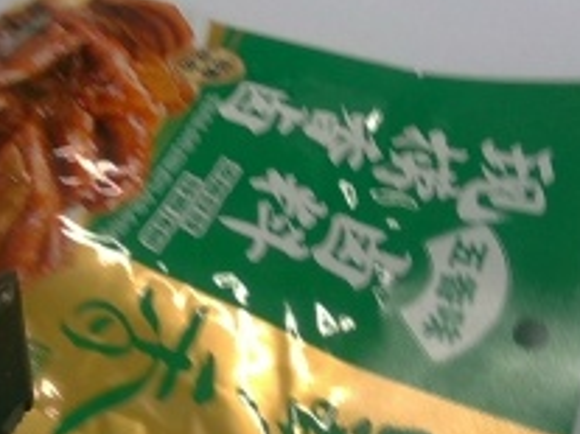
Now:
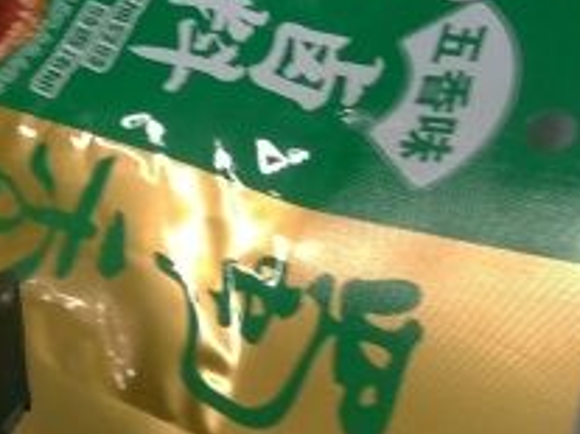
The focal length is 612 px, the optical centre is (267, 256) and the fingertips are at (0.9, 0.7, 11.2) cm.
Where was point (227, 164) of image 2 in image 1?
[294, 325]
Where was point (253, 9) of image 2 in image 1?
[315, 201]
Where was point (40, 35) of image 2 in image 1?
[146, 196]
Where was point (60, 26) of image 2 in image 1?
[162, 191]
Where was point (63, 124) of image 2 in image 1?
[166, 275]
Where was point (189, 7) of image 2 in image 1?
[266, 191]
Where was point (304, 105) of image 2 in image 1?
[352, 283]
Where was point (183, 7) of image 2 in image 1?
[262, 191]
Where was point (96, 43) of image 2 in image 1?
[192, 210]
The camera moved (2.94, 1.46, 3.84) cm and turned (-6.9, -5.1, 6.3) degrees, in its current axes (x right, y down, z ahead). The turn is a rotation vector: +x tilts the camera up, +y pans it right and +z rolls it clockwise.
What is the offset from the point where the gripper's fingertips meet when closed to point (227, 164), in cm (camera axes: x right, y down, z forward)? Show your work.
In image 1: (294, 325)
Lens distortion: small
With the camera's turn undone = (294, 325) rotated by (6.9, 5.1, -6.3) degrees = (352, 245)
Parallax in x = 352 - 227 = 125 px
Pixels from centre = 352 - 267 = 85 px
Depth = (focal length * move right - pixels from centre * move ahead) / parallax = (612 * 2.94 - 85 * 3.84) / 125 = (1799.28 - 326.4) / 125 = 1472.88 / 125 = 11.8 cm
Right of the camera = (x - centre x) * depth / focal length = (227 - 267) * 11.8 / 612 = -0.8 cm
Down from the camera = (y - centre y) * depth / focal length = (164 - 256) * 11.8 / 612 = -1.8 cm
Offset = (right, down, depth) - fingertips = (-0.8, -1.8, 11.8) - (0.9, 0.7, 11.2) = (-1.7, -2.5, 0.6) cm
Between the fingers? no
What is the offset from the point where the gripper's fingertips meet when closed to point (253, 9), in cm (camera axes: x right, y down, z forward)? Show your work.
In image 1: (315, 201)
Lens distortion: small
With the camera's turn undone = (315, 201) rotated by (6.9, 5.1, -6.3) degrees = (361, 116)
Parallax in x = 361 - 253 = 108 px
Pixels from centre = 361 - 267 = 94 px
Depth = (focal length * move right - pixels from centre * move ahead) / parallax = (612 * 2.94 - 94 * 3.84) / 108 = (1799.28 - 360.96) / 108 = 1438.32 / 108 = 13.3 cm
Right of the camera = (x - centre x) * depth / focal length = (253 - 267) * 13.3 / 612 = -0.3 cm
Down from the camera = (y - centre y) * depth / focal length = (9 - 256) * 13.3 / 612 = -5.4 cm
Offset = (right, down, depth) - fingertips = (-0.3, -5.4, 13.3) - (0.9, 0.7, 11.2) = (-1.2, -6.1, 2.1) cm
Between the fingers? no
